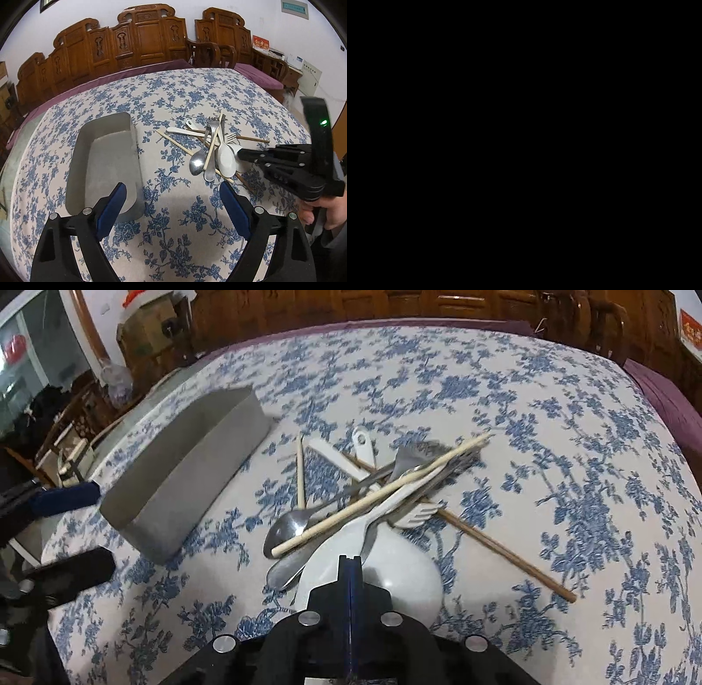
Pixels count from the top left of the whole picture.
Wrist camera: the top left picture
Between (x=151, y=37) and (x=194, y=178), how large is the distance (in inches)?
49.38

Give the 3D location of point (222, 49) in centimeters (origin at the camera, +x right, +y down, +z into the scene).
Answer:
(33.7, -66.8, 67.4)

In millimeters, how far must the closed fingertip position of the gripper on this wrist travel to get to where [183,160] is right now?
120

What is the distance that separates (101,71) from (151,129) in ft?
3.623

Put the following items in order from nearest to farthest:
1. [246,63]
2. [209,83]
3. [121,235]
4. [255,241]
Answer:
[255,241]
[121,235]
[209,83]
[246,63]

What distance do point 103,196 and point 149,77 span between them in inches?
20.01

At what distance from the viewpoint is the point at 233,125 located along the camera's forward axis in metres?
0.307

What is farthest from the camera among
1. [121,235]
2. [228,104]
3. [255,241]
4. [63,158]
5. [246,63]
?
[246,63]

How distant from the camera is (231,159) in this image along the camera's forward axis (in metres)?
0.219

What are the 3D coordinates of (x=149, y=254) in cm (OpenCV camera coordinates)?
(-3.5, 15.4, 14.5)

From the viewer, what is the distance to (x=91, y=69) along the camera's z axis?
2.972ft

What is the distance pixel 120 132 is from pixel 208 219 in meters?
0.262

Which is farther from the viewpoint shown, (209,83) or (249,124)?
(209,83)

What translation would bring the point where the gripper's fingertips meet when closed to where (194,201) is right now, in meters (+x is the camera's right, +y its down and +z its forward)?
(0.034, 0.051, 0.067)

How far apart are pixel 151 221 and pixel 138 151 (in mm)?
139

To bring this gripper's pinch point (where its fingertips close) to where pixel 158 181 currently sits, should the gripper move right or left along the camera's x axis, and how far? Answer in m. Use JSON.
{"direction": "left", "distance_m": 0.025}

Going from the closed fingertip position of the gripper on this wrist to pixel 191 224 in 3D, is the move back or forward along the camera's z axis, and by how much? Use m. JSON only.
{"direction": "forward", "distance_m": 0.043}

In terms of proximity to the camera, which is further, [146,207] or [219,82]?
[219,82]

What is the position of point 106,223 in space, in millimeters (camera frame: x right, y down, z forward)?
(-45, 51, 71)

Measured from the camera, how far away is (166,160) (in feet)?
0.816

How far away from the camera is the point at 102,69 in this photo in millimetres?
943

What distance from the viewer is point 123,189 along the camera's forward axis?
4.24 inches

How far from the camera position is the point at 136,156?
0.254 metres

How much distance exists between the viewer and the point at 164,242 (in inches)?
6.20

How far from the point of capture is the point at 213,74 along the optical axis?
54.1 centimetres

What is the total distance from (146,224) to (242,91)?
1.706ft

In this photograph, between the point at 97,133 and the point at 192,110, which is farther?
the point at 192,110
